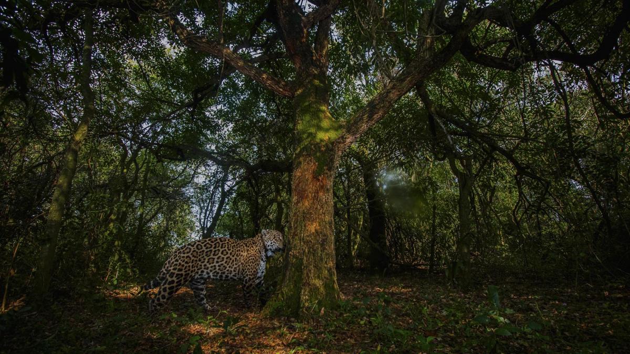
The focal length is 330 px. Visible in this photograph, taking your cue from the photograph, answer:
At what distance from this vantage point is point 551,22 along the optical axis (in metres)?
5.87

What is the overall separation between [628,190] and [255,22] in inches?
324

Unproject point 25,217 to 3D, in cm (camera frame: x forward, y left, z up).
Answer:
(559, 485, -69)

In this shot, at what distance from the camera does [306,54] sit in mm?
6191

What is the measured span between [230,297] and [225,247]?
1.48m

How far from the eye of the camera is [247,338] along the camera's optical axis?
166 inches

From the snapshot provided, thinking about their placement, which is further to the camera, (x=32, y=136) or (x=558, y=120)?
(x=558, y=120)

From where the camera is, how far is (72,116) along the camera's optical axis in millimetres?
6547

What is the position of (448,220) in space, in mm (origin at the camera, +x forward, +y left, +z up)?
(10148, -4049, -1310)

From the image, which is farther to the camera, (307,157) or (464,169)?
(464,169)

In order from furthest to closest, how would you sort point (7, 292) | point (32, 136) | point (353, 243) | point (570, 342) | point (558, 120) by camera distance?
point (353, 243), point (558, 120), point (32, 136), point (7, 292), point (570, 342)

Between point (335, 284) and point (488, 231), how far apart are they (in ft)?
14.9

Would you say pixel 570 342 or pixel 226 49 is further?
pixel 226 49

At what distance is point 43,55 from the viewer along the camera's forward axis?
2.19 meters

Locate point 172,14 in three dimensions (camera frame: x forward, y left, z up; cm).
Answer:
(625, 266, 305)

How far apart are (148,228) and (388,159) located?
9.17m

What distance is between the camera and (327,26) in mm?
6676

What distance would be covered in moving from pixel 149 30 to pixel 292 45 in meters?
4.01

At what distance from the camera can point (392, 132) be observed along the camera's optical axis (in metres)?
8.70

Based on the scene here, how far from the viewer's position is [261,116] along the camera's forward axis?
10469 mm

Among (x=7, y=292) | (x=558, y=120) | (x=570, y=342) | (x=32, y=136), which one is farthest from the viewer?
(x=558, y=120)

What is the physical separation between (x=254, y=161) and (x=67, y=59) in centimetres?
545

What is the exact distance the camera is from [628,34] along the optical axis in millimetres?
6664
